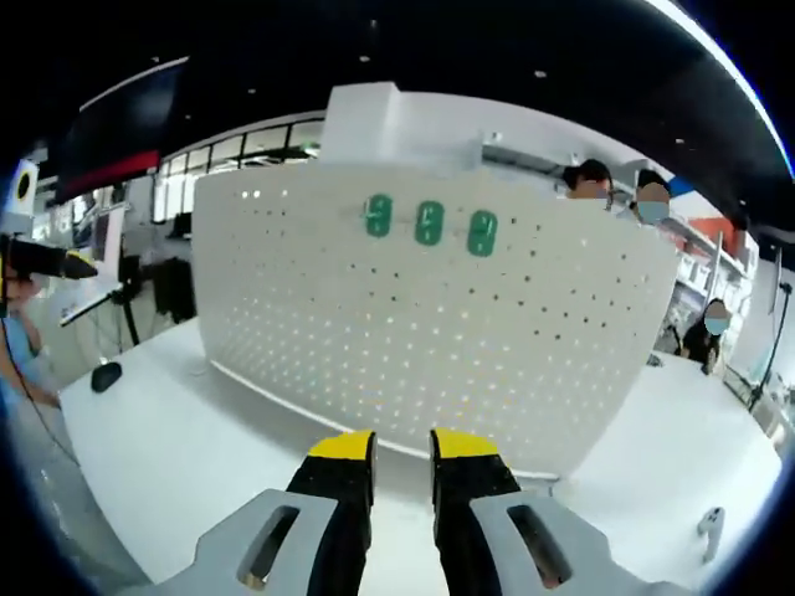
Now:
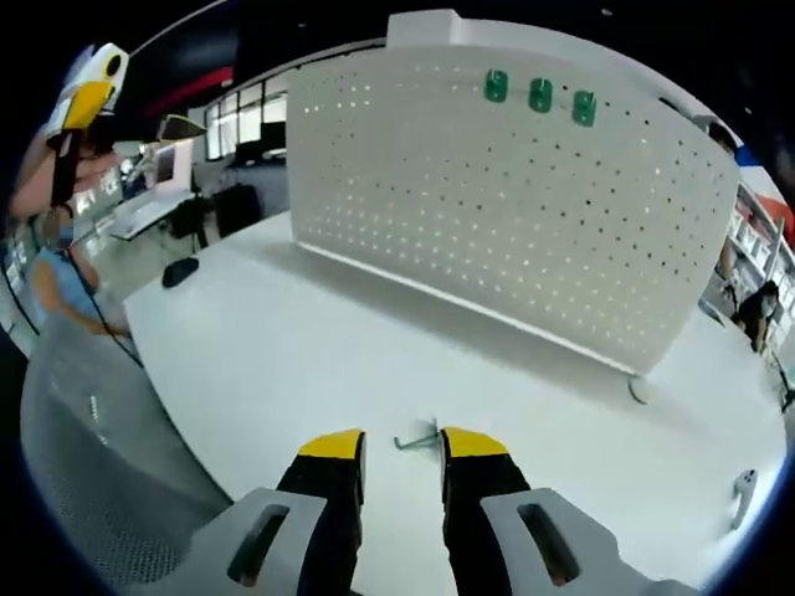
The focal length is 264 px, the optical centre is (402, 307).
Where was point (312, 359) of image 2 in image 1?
[224, 497]
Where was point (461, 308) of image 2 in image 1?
hidden
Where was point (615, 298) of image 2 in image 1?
[522, 424]
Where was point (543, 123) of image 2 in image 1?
[431, 257]
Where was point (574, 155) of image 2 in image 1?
[468, 292]
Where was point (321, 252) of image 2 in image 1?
[231, 374]
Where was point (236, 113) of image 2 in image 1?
[183, 175]
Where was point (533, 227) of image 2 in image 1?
[423, 372]
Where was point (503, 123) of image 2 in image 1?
[387, 262]
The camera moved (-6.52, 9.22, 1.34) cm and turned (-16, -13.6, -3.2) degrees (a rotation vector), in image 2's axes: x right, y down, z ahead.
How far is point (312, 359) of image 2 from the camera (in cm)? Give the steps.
Match in image 1: (224, 497)
Lens distortion: too large to triangulate
Depth ≈ 29.3 cm
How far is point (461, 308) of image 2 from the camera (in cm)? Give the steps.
Match in image 1: hidden, so can't triangulate
Depth ≈ 39.1 cm
